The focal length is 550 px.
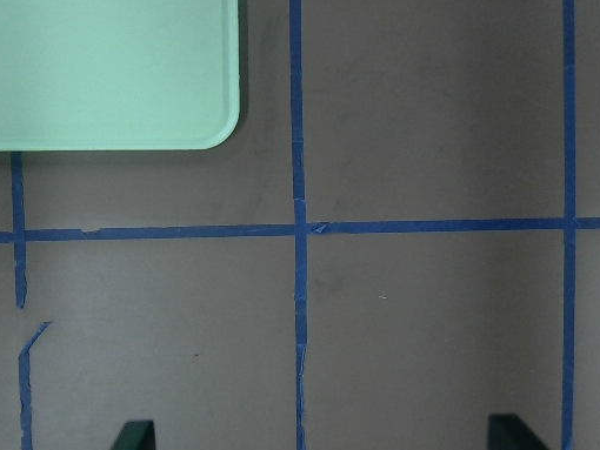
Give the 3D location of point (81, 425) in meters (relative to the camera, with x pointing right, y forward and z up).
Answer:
(-0.197, 0.482, -0.182)

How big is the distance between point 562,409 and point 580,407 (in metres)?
0.016

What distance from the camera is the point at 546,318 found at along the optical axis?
1.641 feet

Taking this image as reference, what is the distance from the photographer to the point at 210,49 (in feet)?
1.529

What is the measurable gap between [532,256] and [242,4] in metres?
0.337

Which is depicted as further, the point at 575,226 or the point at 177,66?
the point at 575,226

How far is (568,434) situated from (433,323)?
0.541ft

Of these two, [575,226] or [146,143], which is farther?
[575,226]

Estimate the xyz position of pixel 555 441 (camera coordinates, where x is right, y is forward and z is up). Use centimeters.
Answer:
(23.5, 50.8, -19.9)

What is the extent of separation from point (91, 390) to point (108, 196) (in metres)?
0.175

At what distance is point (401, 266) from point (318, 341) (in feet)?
0.330

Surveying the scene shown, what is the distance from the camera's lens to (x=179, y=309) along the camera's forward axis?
1.578 ft

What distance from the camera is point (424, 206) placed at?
1.600 feet

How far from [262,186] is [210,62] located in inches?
4.51

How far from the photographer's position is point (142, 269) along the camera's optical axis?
477 millimetres

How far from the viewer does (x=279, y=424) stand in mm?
492

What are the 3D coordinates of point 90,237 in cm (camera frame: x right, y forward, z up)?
(-18.5, 47.3, -1.1)

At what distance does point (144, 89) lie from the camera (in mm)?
465

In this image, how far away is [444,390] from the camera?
1.637ft

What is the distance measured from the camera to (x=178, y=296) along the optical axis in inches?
18.90
